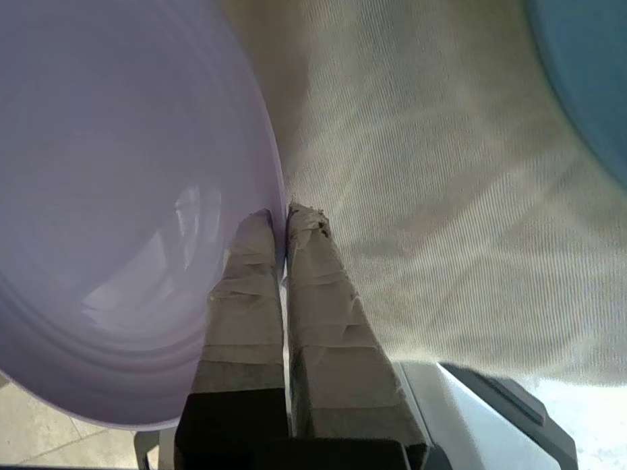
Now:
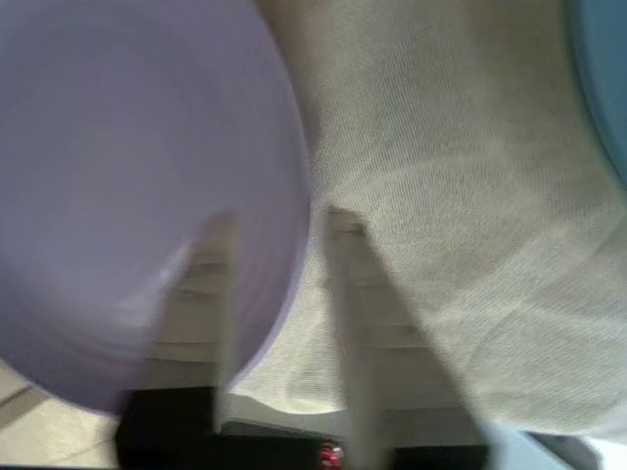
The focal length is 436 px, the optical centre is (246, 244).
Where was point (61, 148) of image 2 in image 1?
[63, 107]
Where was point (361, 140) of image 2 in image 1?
[345, 93]
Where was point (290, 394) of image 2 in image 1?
hidden
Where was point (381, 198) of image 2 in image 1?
[362, 149]
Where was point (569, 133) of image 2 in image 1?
[526, 81]
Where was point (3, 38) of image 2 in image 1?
[12, 0]
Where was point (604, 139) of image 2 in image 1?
[553, 82]
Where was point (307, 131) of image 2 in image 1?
[295, 86]
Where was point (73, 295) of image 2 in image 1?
[70, 252]
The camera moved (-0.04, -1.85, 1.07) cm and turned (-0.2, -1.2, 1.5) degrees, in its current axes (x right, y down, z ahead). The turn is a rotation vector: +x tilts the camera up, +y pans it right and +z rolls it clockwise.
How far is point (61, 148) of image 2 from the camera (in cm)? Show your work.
Same point in image 1: (63, 107)
Lens distortion: small
Corrected for the turn = (63, 107) rotated by (0.2, 1.2, -1.5) degrees = (70, 111)
Parallax in y = 111 - 148 = -37 px
Pixels from centre = 111 - 244 = -133 px
Depth = (focal length * move down - pixels from centre * move ahead) / parallax = (436 * (-1.85) - (-133) * 1.07) / (-37) = (-806.6 - (-142.31)) / (-37) = -664.29 / (-37) = 18.0 cm
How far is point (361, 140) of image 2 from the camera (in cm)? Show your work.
Same point in image 1: (345, 93)
Lens distortion: small
Corrected for the turn = (345, 93) rotated by (0.2, 1.2, -1.5) degrees = (351, 88)
Parallax in y = 88 - 140 = -52 px
Pixels from centre = 88 - 244 = -156 px
Depth = (focal length * move down - pixels from centre * move ahead) / parallax = (436 * (-1.85) - (-156) * 1.07) / (-52) = (-806.6 - (-166.92)) / (-52) = -639.68 / (-52) = 12.3 cm
